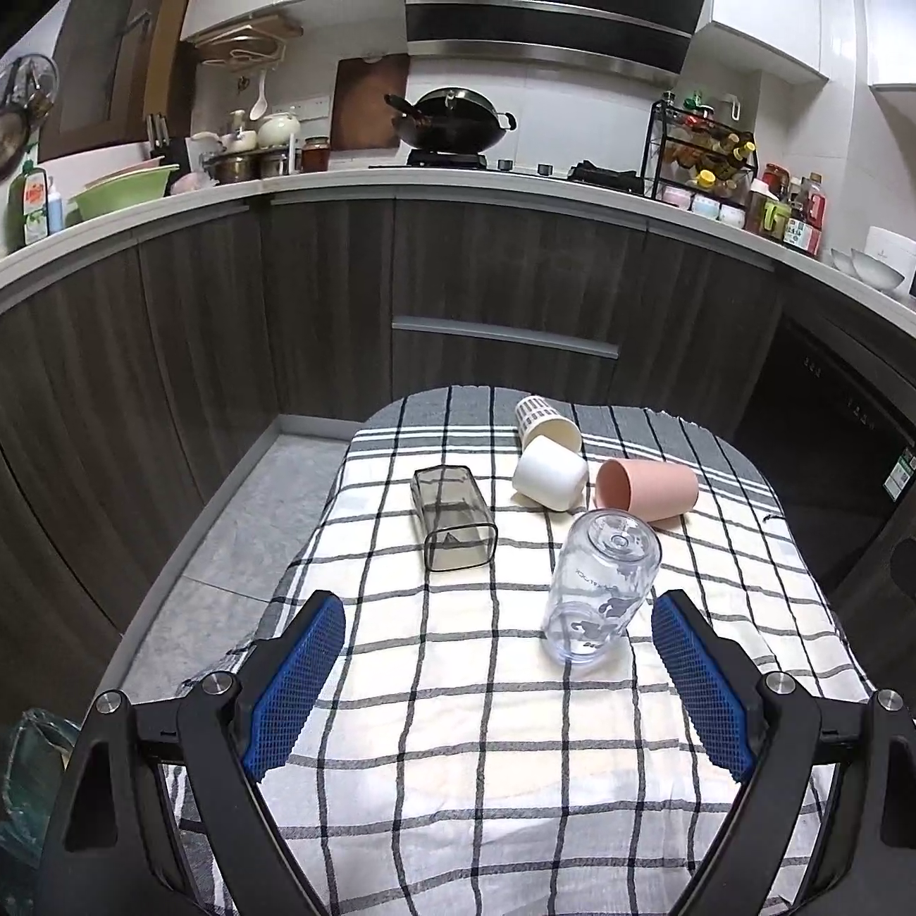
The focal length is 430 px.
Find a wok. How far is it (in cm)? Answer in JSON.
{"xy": [456, 119], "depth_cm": 81.4}
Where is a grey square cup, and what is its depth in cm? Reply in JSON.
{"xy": [452, 518], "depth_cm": 36.9}
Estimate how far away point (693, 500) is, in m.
0.45
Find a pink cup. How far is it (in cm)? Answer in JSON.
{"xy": [647, 490], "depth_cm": 42.2}
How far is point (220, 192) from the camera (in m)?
0.63
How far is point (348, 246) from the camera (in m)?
0.90
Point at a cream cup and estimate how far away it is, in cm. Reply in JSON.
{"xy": [546, 424], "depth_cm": 48.4}
